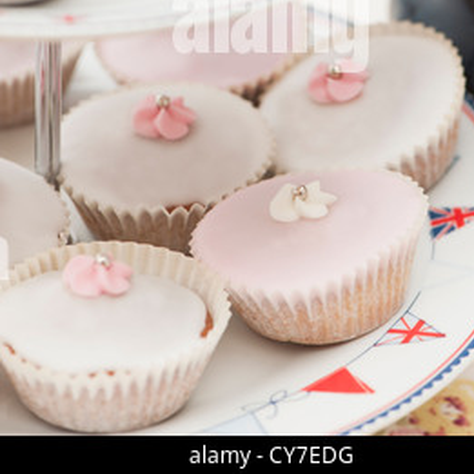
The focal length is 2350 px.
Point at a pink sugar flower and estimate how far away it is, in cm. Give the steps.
Position in the image: (97, 276)
Edge pixels: (62, 273), (129, 280)
Size in pixels = √((129 - 62)² + (280 - 273)²) = 67 px
Physical size ≈ 1.9 cm
Distance from the camera = focal length × physical size / size in pixels = 2350 × 1.9 / 67 = 66.6 cm
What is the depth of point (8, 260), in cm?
69.2
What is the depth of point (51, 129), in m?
0.746
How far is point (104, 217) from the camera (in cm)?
74.0
